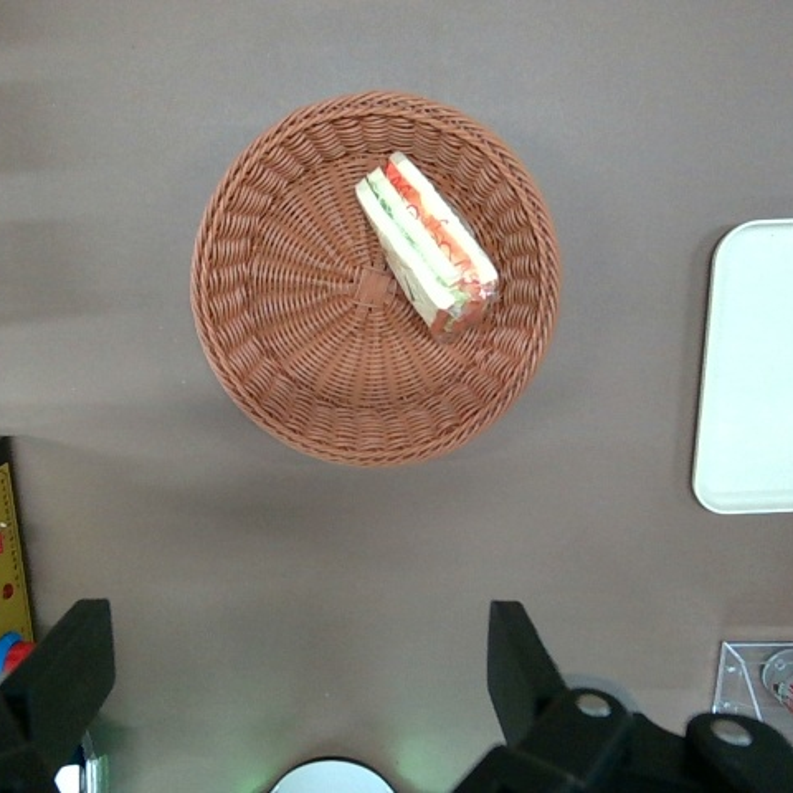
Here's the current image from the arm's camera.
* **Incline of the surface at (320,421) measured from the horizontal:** 52°
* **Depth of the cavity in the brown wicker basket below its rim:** 0.044 meters
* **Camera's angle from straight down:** 13°
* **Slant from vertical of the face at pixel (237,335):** 34°
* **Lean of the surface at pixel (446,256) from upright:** 51°
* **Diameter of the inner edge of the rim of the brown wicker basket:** 0.275 meters
